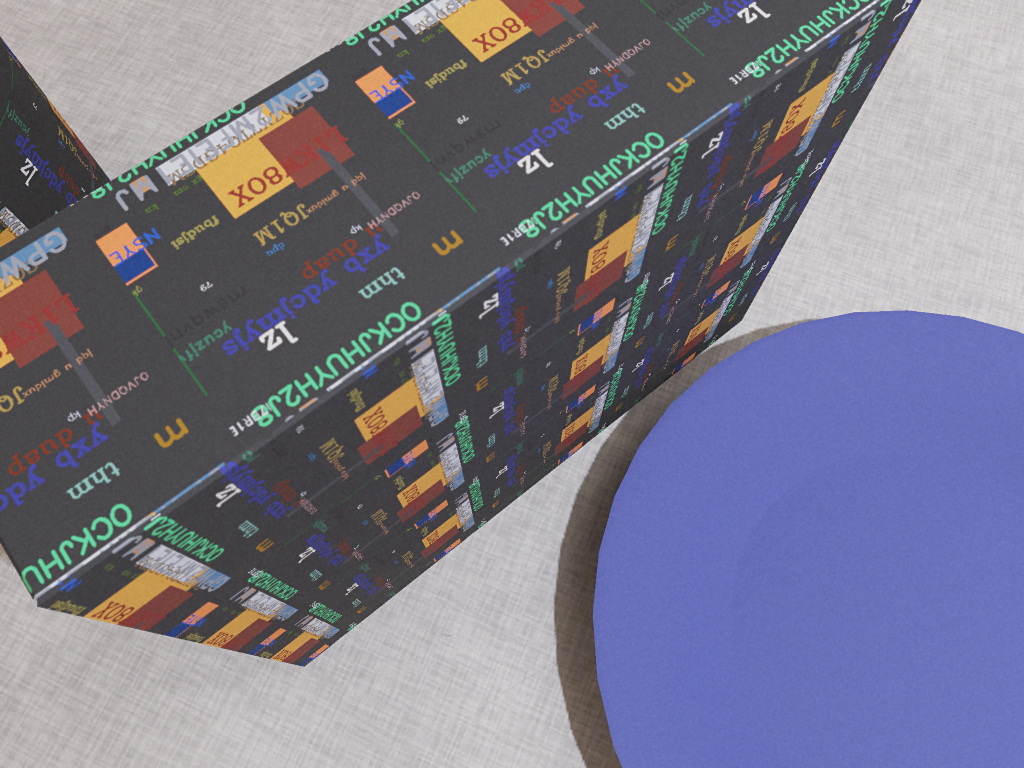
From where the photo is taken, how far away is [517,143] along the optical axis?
0.152m

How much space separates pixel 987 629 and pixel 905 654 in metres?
0.029

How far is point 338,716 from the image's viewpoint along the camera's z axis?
27.2 centimetres

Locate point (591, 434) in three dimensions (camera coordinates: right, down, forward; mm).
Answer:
(28, 18, 297)

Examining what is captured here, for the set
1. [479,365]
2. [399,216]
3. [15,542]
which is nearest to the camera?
[15,542]

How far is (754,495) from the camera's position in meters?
0.291

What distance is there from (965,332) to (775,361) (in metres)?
0.068

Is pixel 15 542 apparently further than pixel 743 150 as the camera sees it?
No

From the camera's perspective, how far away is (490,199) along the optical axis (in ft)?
0.485

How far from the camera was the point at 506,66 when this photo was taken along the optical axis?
0.159m

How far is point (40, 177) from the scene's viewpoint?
26.0 centimetres

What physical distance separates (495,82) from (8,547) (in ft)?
0.371

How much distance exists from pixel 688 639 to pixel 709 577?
0.022 metres

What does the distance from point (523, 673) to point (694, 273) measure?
0.142m

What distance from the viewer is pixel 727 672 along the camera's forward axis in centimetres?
27.1

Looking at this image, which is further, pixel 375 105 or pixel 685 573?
pixel 685 573

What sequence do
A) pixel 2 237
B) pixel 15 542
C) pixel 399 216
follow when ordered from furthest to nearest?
pixel 2 237, pixel 399 216, pixel 15 542

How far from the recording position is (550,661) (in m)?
0.278

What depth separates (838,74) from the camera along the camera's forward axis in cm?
17.9

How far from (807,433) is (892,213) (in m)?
0.108

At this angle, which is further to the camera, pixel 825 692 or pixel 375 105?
pixel 825 692

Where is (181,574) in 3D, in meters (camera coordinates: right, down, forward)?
(-0.059, 0.034, 0.150)

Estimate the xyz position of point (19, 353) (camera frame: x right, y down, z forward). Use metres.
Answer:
(-0.081, -0.005, 0.138)
